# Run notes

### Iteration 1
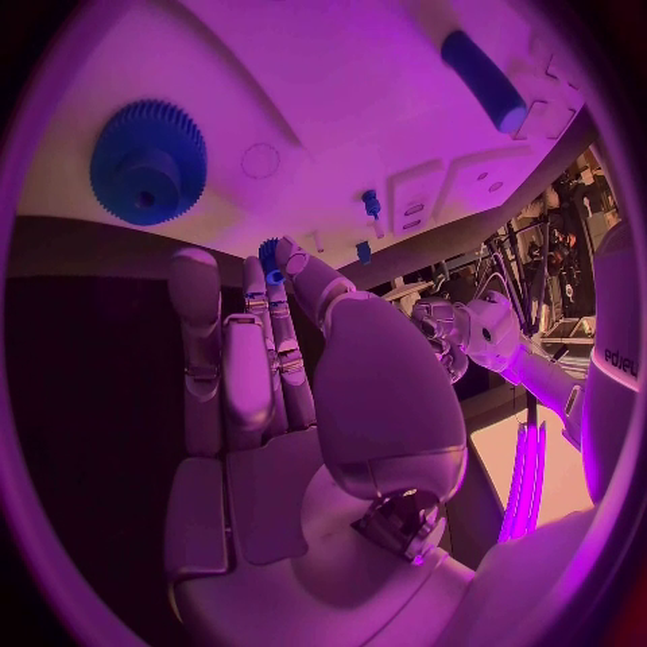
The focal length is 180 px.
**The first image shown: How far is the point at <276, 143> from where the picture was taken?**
3.1 inches


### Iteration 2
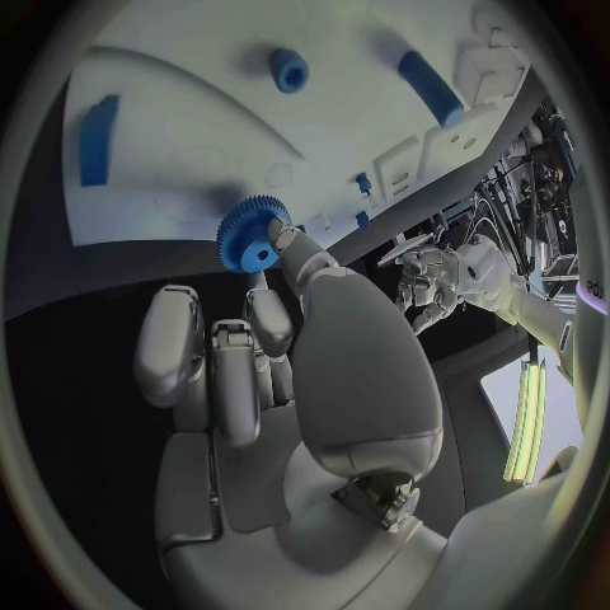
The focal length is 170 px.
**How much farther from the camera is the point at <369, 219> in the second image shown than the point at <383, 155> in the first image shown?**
7.6 inches

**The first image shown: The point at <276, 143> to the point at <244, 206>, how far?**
1.9 inches

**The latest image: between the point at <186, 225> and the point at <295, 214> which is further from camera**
the point at <295, 214>

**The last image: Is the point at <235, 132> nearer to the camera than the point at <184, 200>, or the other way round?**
the point at <235, 132>

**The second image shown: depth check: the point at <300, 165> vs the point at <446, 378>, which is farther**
the point at <446, 378>

